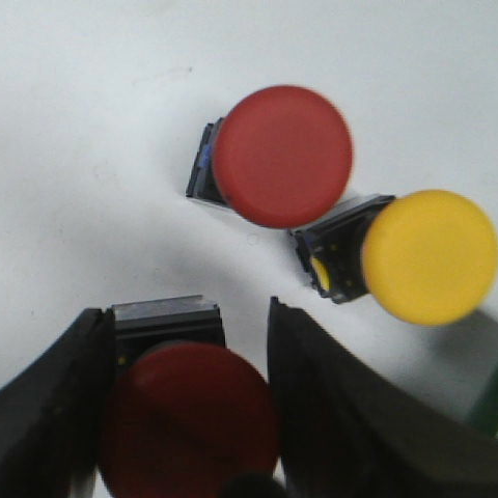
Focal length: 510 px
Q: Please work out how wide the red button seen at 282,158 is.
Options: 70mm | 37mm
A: 37mm
